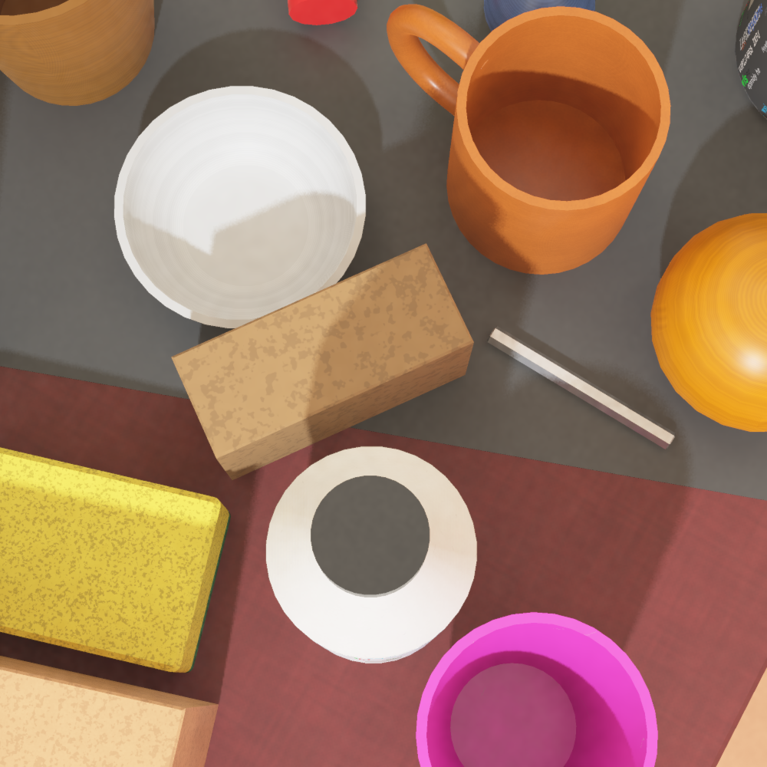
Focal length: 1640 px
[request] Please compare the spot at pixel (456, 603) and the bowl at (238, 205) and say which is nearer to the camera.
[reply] the spot at pixel (456, 603)
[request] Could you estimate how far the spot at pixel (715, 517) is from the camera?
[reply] 57.6 cm
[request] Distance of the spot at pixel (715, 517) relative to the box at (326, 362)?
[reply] 15.3 cm
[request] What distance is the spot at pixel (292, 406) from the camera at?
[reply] 52.4 cm
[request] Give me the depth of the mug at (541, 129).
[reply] 59.7 cm
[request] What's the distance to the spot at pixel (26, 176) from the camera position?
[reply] 59.8 cm
